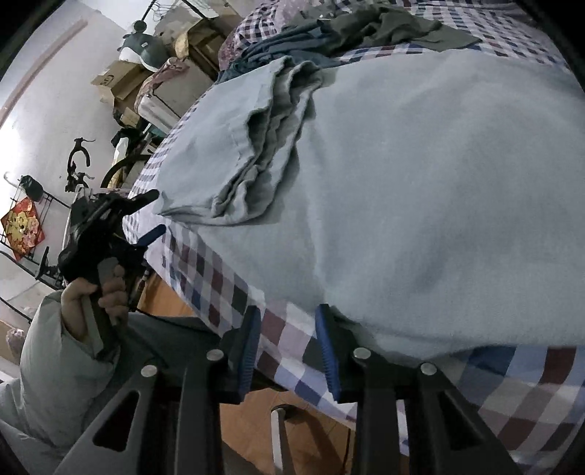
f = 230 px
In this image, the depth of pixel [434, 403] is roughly 5.0 centimetres.
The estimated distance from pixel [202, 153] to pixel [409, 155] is 21.8 centimetres.
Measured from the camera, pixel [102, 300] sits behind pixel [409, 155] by 8.3 centimetres.
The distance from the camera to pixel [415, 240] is 9.9 centimetres.
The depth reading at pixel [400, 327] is 9.8 centimetres.
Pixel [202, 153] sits 23.1 centimetres from the camera.
